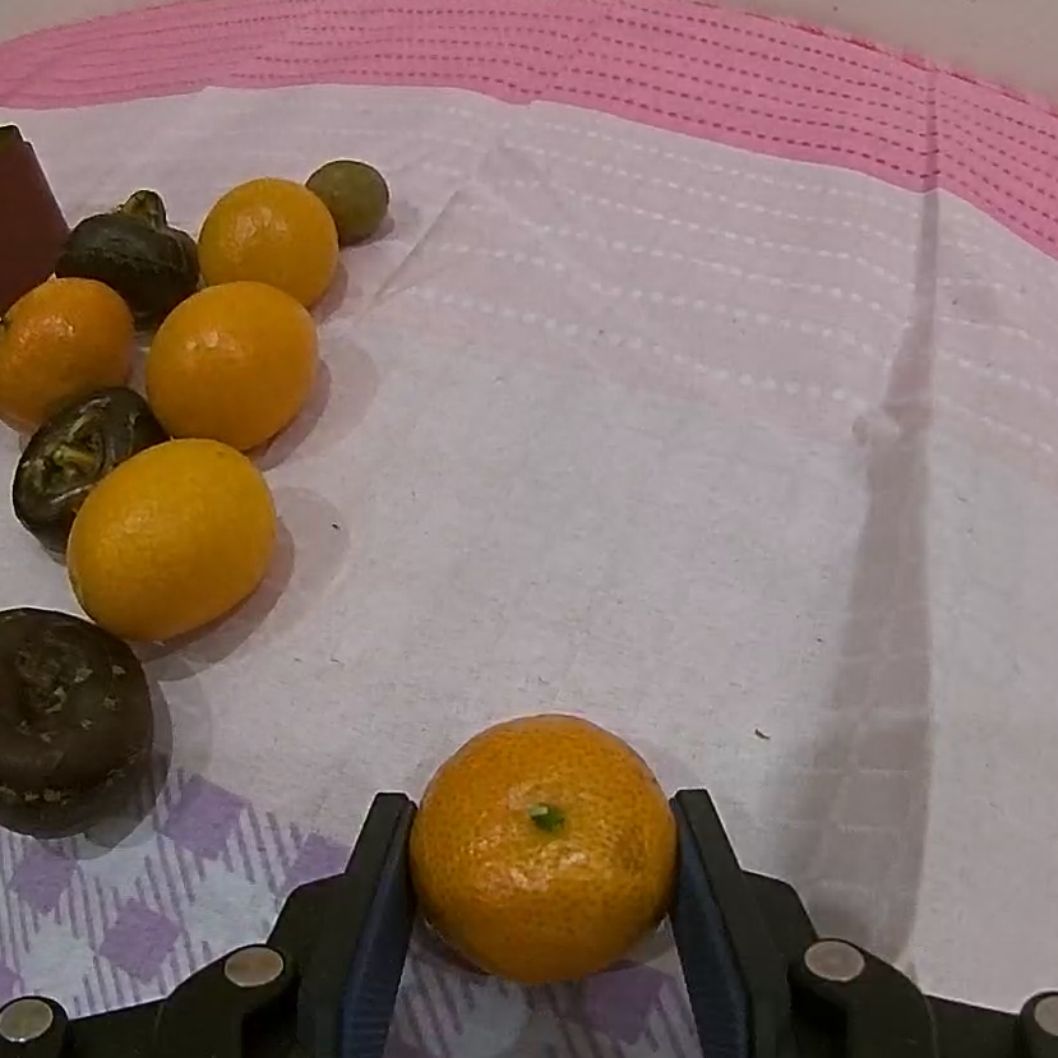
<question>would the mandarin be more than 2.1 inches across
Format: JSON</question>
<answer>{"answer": false}</answer>
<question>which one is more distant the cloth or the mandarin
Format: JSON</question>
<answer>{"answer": "cloth"}</answer>
